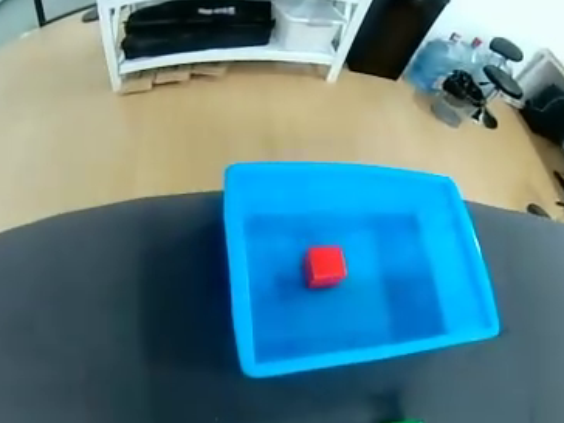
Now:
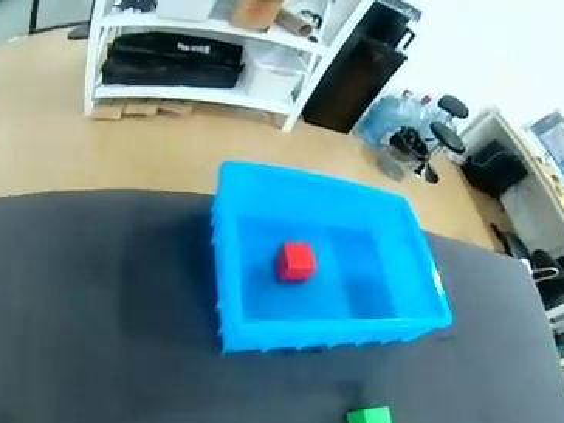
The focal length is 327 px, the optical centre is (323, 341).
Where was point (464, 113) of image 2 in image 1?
[518, 57]
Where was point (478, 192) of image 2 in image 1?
[538, 138]
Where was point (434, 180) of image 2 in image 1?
[493, 125]
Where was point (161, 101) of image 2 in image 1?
[193, 66]
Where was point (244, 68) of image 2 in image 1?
[275, 24]
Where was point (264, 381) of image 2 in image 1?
[292, 399]
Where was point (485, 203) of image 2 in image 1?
[547, 149]
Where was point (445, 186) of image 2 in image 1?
[505, 131]
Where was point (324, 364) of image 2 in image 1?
[357, 376]
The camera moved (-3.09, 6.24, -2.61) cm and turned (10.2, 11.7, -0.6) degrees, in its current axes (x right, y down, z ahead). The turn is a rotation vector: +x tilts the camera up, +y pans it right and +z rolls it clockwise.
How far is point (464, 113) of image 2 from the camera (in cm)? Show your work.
In image 1: (518, 57)
Lens distortion: too large to triangulate
Estimated depth: about 168.1 cm
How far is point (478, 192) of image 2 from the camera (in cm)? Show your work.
In image 1: (538, 138)
Lens distortion: too large to triangulate
Estimated depth: about 243.8 cm
